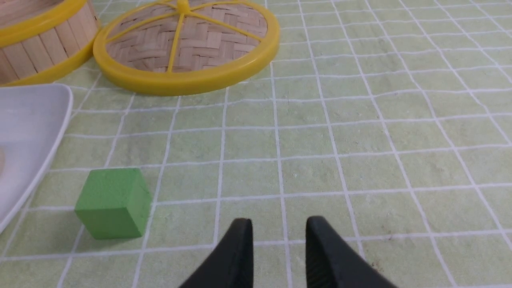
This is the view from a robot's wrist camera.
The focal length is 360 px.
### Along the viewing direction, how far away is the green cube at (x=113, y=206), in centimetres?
It's about 23.1 cm away.

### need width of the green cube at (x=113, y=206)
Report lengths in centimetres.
5.1 cm

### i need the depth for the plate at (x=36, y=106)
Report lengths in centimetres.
Maybe 35.3 cm.

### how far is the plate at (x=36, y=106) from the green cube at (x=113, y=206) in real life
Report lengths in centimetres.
About 19.1 cm apart.

